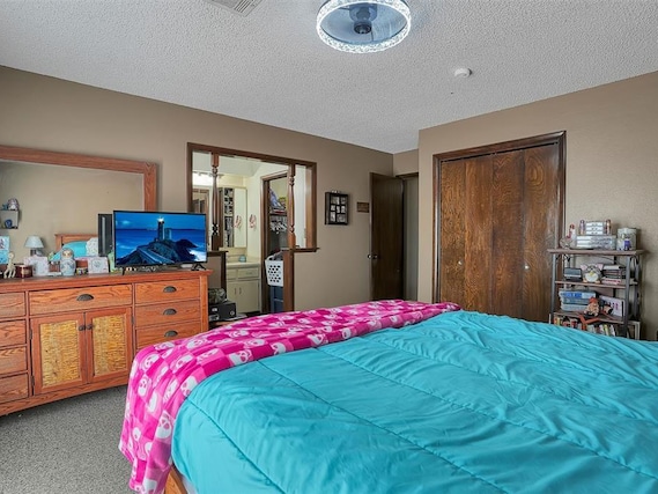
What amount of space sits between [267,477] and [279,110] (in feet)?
11.4

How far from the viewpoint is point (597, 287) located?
304 centimetres

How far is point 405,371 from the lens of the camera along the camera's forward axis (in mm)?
1222

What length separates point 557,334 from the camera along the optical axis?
1684 mm

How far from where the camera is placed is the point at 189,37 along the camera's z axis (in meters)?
2.32

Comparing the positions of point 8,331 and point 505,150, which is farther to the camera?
point 505,150

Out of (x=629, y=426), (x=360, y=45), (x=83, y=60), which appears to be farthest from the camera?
(x=83, y=60)

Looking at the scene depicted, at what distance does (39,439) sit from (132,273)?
47.7 inches

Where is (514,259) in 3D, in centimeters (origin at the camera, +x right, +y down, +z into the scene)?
(188, 13, 369)

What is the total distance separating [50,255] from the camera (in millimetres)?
2847

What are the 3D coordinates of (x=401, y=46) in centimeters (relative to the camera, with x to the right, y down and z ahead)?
(49, -135, 244)

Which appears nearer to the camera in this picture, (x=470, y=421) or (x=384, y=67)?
(x=470, y=421)

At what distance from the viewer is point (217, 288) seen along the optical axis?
3752 millimetres

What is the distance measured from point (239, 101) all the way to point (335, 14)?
1.68m

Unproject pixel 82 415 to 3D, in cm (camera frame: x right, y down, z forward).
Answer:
(-163, 112, 241)

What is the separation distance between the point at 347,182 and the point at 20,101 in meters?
3.43

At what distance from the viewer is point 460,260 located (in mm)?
4102

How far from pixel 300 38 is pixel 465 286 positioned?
119 inches

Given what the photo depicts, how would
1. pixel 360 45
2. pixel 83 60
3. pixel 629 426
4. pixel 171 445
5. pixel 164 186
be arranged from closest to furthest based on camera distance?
1. pixel 629 426
2. pixel 171 445
3. pixel 360 45
4. pixel 83 60
5. pixel 164 186

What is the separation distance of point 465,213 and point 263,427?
3688 millimetres

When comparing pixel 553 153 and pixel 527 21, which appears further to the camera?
pixel 553 153

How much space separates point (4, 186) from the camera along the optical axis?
2702 mm

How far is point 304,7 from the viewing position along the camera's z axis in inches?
79.8
